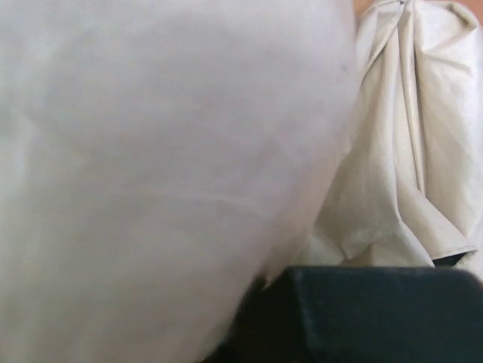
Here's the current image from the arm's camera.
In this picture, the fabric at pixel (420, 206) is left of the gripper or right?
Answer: right
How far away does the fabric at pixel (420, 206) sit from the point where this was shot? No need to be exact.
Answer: 0.14m
